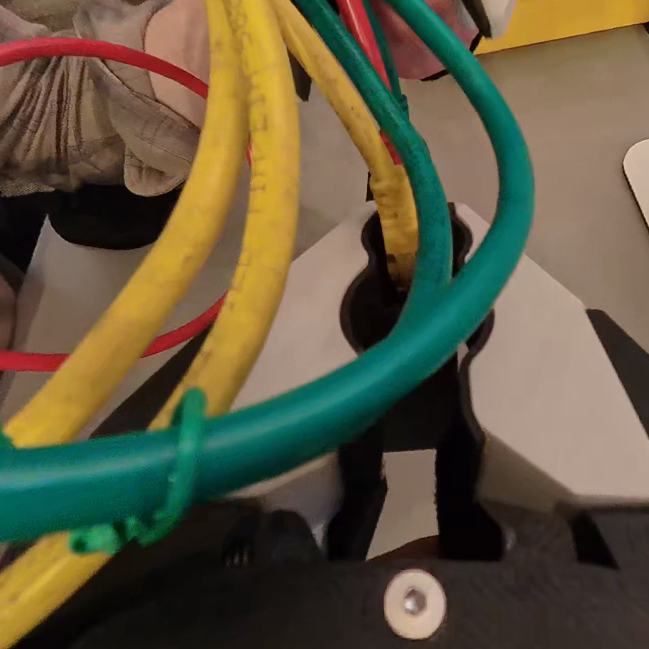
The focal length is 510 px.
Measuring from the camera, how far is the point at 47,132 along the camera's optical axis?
380 millimetres

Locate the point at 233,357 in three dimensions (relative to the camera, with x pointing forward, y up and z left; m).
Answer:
(0.061, -0.003, 0.009)

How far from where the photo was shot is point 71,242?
1.535 feet

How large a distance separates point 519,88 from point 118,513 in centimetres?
47.3

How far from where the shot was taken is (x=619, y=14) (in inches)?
15.42

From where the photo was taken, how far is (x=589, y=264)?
327 millimetres

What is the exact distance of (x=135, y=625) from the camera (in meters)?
0.06

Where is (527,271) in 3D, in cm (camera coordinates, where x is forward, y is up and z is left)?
(9.7, 1.1, -4.2)

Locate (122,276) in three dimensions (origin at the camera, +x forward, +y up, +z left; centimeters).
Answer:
(43.8, 4.4, 15.5)

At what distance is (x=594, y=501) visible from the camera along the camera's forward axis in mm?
62

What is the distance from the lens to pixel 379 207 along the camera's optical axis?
0.11 meters

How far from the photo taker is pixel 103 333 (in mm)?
64

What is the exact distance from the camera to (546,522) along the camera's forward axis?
60 mm
